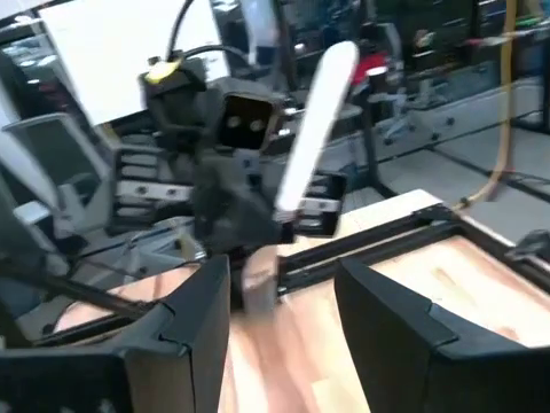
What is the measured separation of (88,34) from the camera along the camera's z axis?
2617 mm

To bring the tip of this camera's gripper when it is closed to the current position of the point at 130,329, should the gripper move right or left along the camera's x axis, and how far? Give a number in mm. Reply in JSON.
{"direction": "left", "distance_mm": 30}

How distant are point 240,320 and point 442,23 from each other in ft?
6.783

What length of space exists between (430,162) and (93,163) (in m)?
2.398

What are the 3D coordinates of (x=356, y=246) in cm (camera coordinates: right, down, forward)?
(14.0, 6.8, 64.9)

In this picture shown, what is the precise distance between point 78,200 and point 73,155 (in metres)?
0.277

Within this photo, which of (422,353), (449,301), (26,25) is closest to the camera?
(422,353)

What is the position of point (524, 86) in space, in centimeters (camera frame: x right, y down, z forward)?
(246.8, -118.9, 377.4)

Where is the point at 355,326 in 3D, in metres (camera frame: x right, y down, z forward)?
(0.019, 0.029, 0.090)

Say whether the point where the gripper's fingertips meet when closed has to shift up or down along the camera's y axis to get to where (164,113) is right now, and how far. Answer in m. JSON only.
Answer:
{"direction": "up", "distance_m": 0.101}

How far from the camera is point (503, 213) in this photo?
82.99 inches

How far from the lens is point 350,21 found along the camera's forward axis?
124.44 inches

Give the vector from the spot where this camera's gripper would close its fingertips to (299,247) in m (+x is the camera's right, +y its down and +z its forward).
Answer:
(0.040, 0.058, 0.592)

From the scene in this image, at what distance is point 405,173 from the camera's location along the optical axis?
285.7 centimetres

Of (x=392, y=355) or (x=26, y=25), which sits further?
(x=26, y=25)

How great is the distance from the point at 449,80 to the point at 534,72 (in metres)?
0.893

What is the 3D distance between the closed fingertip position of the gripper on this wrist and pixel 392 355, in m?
0.042

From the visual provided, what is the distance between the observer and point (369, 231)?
67.1 cm

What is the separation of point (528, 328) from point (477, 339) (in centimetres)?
47.7

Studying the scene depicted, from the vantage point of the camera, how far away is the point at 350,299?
0.094m

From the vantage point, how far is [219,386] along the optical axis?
84mm

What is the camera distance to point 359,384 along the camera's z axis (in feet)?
1.404

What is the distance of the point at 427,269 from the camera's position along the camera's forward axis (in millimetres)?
575

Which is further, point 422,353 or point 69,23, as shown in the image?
point 69,23

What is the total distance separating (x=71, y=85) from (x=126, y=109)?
0.425m

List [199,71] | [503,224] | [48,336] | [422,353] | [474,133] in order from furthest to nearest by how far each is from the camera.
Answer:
[474,133] → [503,224] → [48,336] → [199,71] → [422,353]

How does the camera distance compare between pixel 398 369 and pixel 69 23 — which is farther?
pixel 69 23
